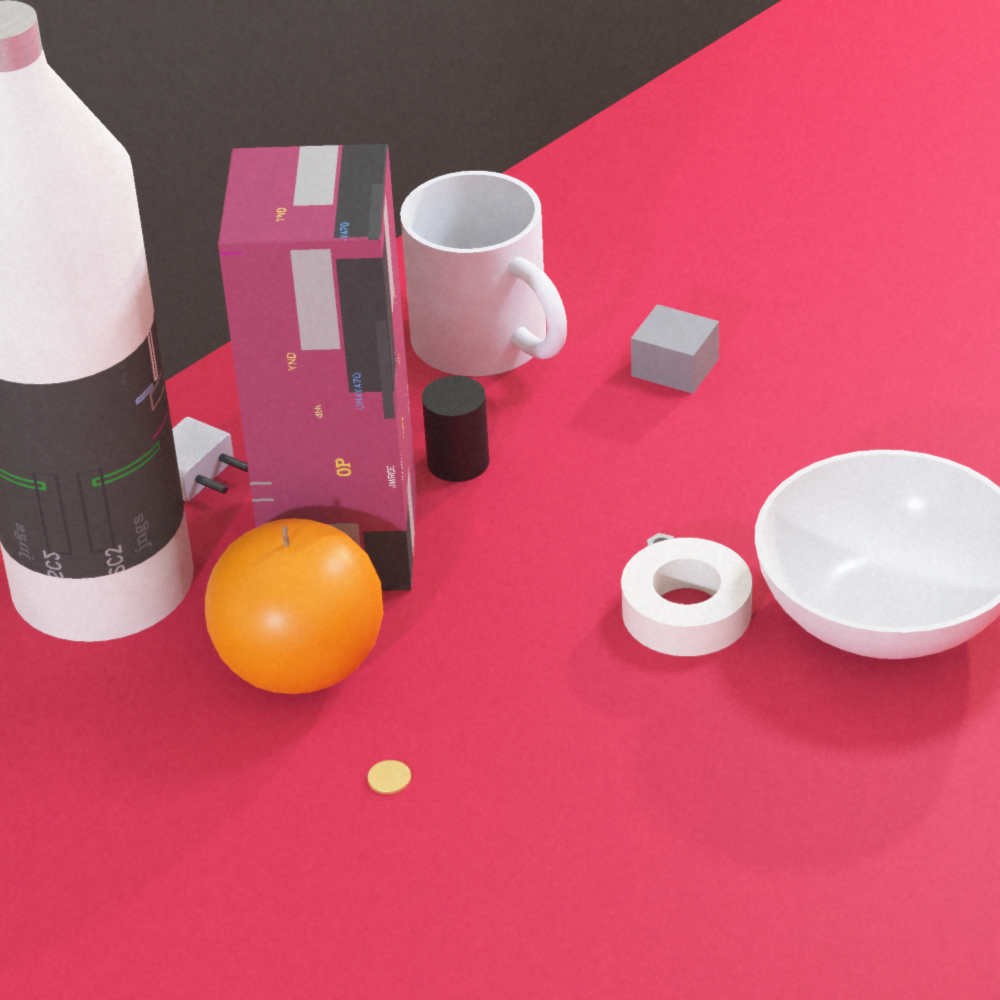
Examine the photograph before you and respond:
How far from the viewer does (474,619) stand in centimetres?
134.0

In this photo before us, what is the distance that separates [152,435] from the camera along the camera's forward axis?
4.226 feet

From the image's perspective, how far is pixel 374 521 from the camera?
52.25 inches

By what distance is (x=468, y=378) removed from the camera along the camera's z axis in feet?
4.621

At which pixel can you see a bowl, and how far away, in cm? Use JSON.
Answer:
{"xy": [884, 552], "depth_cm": 135.5}

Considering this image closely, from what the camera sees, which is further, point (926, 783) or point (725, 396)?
point (725, 396)

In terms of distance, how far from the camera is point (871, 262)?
1537mm

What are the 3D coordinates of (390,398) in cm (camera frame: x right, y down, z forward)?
(-4.9, -4.6, 127.9)

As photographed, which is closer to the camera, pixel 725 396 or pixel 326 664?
pixel 326 664

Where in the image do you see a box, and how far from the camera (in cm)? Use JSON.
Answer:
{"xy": [322, 344], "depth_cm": 125.9}

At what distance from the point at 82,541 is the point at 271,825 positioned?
0.530 ft

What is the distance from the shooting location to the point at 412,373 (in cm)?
148.2

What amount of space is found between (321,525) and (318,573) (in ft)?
0.112

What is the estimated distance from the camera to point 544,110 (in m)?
2.149

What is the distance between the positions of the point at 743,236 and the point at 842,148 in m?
0.102

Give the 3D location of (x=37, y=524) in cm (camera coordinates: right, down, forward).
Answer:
(-21.0, 1.1, 129.5)

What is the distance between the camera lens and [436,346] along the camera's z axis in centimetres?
147.4

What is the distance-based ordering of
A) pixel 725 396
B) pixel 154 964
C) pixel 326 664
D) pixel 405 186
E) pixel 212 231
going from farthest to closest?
1. pixel 405 186
2. pixel 212 231
3. pixel 725 396
4. pixel 326 664
5. pixel 154 964

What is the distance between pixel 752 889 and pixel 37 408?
1.224 feet
